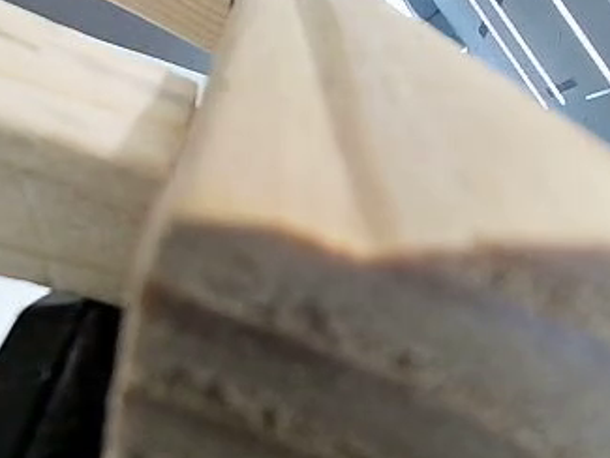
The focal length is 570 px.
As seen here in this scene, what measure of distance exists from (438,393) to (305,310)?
0.043 feet

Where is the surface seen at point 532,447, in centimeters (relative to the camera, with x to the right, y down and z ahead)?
(1.8, 1.8, 4.5)

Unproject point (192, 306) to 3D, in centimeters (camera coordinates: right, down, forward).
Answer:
(-0.8, 0.6, 4.1)

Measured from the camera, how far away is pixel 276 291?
4.1 cm

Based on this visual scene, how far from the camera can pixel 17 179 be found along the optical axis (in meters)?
0.060

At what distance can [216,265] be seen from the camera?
0.040 m

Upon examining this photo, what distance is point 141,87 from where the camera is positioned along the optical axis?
0.225 ft

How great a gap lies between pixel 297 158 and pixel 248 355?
17 millimetres

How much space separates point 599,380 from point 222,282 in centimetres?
2.9

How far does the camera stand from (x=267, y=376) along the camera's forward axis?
0.044 metres

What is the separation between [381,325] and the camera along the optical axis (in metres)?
0.042

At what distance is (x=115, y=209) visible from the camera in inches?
2.36

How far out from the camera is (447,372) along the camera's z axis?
44 mm

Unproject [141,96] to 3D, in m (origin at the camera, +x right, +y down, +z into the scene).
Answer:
(-0.019, -0.016, 0.068)

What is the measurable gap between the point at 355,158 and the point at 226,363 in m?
0.021

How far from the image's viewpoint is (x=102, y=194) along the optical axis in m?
0.060

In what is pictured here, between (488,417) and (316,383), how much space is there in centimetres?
1.4

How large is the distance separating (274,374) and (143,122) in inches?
1.38
